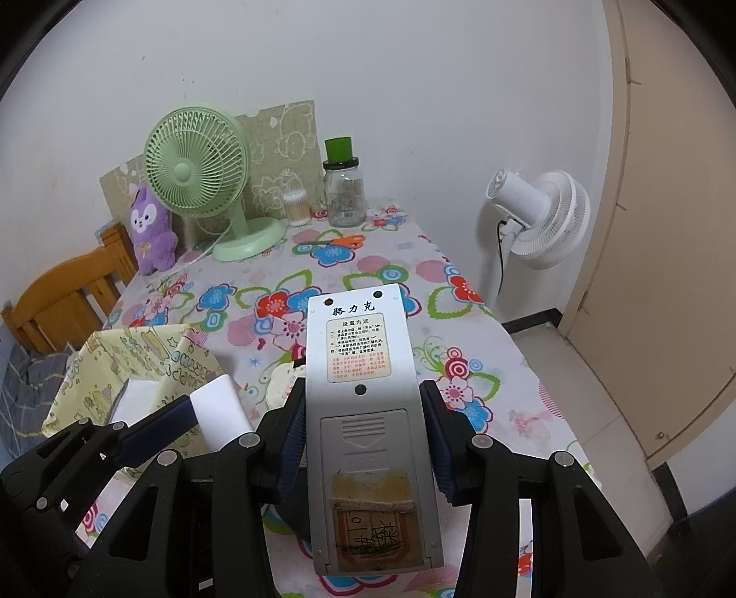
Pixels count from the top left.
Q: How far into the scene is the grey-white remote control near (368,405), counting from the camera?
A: ~9.8 cm.
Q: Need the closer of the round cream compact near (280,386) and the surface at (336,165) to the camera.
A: The round cream compact near (280,386).
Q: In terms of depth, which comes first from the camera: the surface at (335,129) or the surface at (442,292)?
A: The surface at (442,292).
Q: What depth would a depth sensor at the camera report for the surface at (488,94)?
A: ~52.6 cm.
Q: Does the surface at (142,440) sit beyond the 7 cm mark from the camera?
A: Yes.
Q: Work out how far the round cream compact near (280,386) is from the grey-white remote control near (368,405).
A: ~19.8 cm.
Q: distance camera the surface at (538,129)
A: ~59.8 cm.
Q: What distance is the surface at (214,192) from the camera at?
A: ~39.6 cm.
